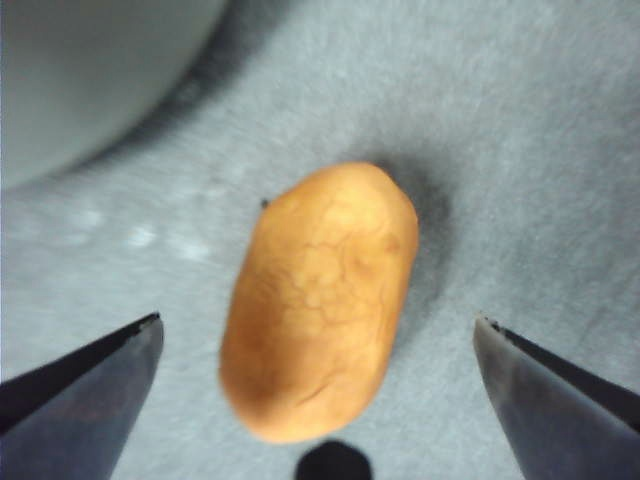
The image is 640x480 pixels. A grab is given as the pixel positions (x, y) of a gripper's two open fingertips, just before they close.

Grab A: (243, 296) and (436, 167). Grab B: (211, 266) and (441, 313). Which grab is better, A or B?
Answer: B

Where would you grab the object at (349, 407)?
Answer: [[218, 259], [433, 322]]

